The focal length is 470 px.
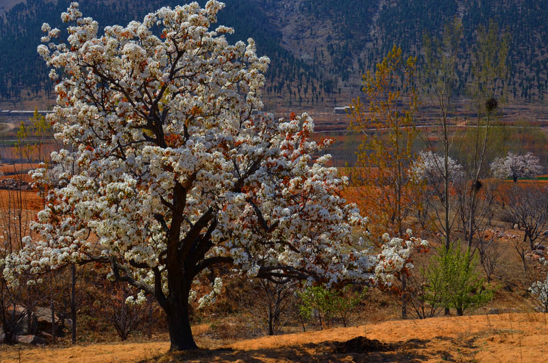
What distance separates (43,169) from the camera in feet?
28.8

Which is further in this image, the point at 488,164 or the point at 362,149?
the point at 488,164

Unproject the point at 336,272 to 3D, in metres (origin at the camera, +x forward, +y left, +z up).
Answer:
(8.92, -1.20, -1.74)

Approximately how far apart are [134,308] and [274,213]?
1074cm

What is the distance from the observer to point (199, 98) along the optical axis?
9246 millimetres

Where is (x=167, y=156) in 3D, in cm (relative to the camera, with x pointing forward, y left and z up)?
(735, 167, 39)

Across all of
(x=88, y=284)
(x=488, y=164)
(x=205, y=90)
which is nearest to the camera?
(x=205, y=90)

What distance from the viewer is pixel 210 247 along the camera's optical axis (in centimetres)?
1038

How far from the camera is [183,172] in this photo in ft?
24.2

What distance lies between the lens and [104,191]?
7899mm

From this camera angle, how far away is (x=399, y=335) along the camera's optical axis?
10.3 meters

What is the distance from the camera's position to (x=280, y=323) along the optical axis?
17684 millimetres

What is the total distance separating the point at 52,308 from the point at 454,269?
13446 mm

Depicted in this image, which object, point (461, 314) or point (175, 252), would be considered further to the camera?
point (461, 314)

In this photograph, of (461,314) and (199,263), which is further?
(461,314)

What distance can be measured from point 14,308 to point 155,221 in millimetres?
7499

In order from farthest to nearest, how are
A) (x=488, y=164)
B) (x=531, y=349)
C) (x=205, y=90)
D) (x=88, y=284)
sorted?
(x=488, y=164) > (x=88, y=284) > (x=205, y=90) > (x=531, y=349)

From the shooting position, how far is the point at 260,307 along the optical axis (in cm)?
2123

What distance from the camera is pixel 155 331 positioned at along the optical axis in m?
19.9

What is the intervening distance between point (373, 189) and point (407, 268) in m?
9.35

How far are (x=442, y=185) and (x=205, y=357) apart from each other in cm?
4074

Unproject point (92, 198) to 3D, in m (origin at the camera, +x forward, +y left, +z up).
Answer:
(8.16, 3.16, -0.29)

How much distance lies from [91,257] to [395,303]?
733 inches
